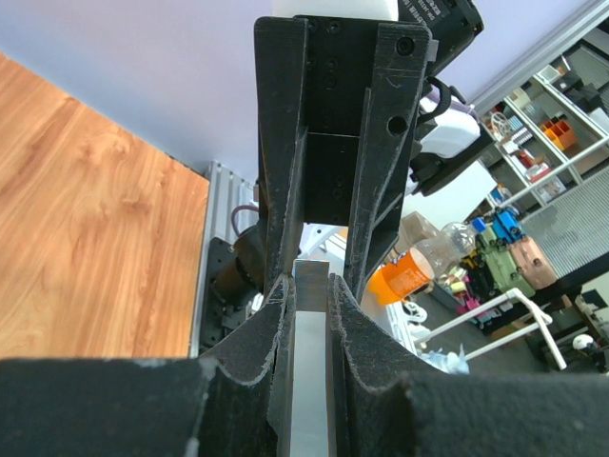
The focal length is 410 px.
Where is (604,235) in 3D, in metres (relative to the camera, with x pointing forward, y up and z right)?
(4.044, -0.072, 3.037)

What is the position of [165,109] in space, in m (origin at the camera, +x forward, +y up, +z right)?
(0.740, 0.213, -0.248)

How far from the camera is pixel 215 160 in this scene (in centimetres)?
83.4

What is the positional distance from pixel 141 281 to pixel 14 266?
0.141 meters

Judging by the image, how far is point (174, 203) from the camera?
26.54 inches

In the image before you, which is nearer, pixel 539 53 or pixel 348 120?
pixel 348 120

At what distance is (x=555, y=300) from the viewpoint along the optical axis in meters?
4.070

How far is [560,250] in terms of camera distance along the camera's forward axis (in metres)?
4.228

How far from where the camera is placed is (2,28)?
2.016 ft

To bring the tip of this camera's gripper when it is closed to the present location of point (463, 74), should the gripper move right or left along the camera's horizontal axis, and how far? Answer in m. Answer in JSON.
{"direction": "right", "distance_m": 0.296}

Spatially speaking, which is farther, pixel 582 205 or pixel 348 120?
pixel 582 205

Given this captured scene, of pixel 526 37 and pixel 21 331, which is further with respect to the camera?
pixel 526 37

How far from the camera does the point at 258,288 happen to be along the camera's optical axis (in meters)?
0.583

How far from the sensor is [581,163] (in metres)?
4.228

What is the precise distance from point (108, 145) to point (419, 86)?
23.34 inches

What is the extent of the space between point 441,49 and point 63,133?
0.548 metres

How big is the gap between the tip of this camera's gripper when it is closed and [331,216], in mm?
77

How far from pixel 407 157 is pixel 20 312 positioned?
41.2 centimetres

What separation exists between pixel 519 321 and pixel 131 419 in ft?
14.959

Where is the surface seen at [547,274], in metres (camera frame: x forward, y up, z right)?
(3.973, -0.456, 2.402)

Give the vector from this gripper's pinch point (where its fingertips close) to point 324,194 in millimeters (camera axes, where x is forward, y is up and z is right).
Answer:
(66, 36, 8)

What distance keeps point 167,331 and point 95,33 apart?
46.8 cm

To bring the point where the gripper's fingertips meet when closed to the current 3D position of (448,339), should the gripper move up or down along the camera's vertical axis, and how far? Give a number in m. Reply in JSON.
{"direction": "down", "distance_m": 0.884}

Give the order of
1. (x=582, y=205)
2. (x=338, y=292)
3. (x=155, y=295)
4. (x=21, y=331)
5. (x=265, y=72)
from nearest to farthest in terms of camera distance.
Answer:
(x=338, y=292) → (x=265, y=72) → (x=21, y=331) → (x=155, y=295) → (x=582, y=205)

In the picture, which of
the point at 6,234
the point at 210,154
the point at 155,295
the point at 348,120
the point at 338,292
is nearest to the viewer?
the point at 338,292

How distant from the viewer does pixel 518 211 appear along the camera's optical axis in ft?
14.917

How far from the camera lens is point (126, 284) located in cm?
51.8
